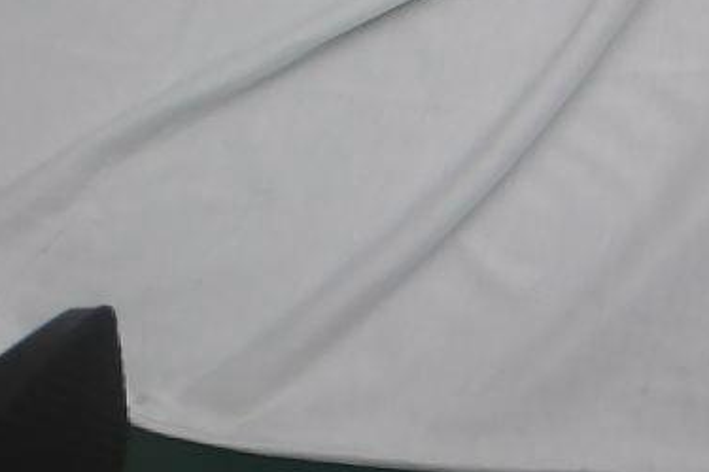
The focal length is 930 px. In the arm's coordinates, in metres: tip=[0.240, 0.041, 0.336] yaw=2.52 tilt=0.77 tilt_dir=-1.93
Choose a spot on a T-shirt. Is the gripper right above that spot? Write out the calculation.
T-shirt: at (420, 65)
Spot straight below the gripper: (570, 455)
Error right in the picture ≈ -0.059 m
Error up in the picture ≈ 0.165 m
Picture right, in the arm's axes = (cos(yaw), sin(yaw)) = (cos(2.52), sin(2.52)) = (-0.813, 0.582)
Picture up, in the arm's axes = (-sin(yaw), cos(yaw)) = (-0.582, -0.813)
Move = error right × picture right + error up × picture up = -0.059 × (-0.813, 0.582) + 0.165 × (-0.582, -0.813) = (-0.048, -0.168) m
New position = tip + move = (0.240, 0.041) + (-0.048, -0.168) = (0.192, -0.127) m
Distance to move = √((-0.048)² + (-0.168)²) = 0.175 m
Lined up (within 0.02 m)? 0.175 ≥ 0.02, so no
